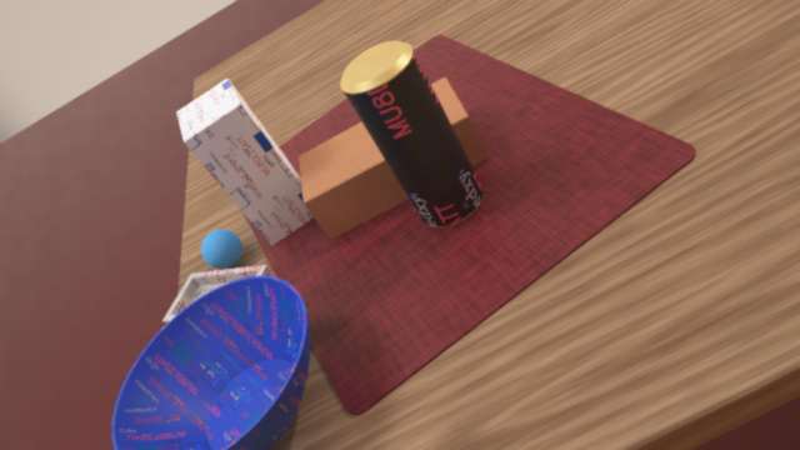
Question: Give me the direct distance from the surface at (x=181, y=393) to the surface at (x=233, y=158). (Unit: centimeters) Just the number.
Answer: 18.6

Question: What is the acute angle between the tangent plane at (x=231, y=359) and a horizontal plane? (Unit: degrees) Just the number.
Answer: 51

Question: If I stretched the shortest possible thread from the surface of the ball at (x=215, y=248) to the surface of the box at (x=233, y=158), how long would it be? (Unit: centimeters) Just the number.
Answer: 2.1

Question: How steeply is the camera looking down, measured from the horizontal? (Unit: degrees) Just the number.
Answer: 36

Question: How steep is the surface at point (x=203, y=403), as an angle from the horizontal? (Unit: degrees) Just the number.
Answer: 50

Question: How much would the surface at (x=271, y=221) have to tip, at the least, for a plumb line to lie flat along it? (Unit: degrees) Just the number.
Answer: 0

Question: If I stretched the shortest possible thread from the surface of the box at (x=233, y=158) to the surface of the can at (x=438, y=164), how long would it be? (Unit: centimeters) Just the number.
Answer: 10.8

